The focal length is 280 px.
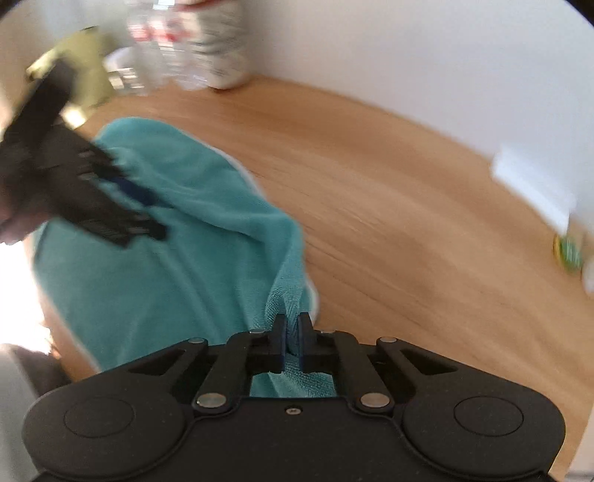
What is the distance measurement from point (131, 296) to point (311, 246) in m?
0.159

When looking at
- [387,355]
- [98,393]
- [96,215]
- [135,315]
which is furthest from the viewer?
[135,315]

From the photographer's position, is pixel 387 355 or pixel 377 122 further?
pixel 377 122

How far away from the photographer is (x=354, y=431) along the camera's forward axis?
4.8cm

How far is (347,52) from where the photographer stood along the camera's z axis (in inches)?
10.91

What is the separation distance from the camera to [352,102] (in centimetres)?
29.8

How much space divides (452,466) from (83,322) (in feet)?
0.931

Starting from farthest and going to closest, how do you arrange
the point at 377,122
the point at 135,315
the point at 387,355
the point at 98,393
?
the point at 377,122
the point at 135,315
the point at 387,355
the point at 98,393

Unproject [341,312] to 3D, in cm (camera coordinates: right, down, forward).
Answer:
(3.0, 3.8, 19.2)

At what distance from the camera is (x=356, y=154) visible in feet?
0.833

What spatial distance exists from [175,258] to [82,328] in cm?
12.6

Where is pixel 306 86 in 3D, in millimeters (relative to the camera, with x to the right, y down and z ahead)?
(11, -232, 323)

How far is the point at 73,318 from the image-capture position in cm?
20.1

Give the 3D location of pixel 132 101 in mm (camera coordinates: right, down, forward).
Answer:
(-295, -279, 368)

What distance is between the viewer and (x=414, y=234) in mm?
218

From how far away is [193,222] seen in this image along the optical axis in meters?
0.218

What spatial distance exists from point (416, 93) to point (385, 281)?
23.8 centimetres

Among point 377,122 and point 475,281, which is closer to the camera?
point 475,281

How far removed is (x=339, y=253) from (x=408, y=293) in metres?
0.062

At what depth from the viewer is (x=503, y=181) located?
23.6 centimetres

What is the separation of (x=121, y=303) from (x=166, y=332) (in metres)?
0.067

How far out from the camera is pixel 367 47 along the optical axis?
0.837 feet

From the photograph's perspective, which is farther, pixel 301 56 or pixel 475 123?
pixel 301 56
